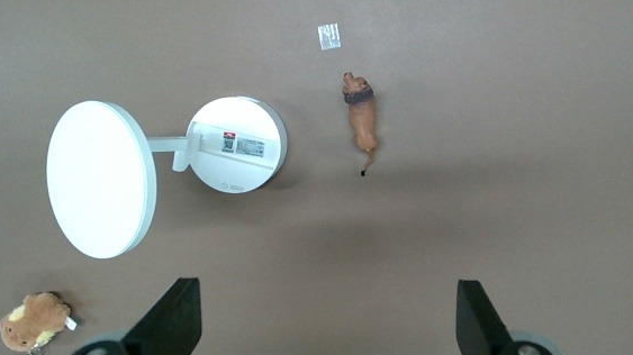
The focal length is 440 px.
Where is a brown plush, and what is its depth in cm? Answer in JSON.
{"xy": [34, 320], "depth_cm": 56.5}
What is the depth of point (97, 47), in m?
0.559
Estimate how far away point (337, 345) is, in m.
0.578
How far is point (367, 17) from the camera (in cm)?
53.8
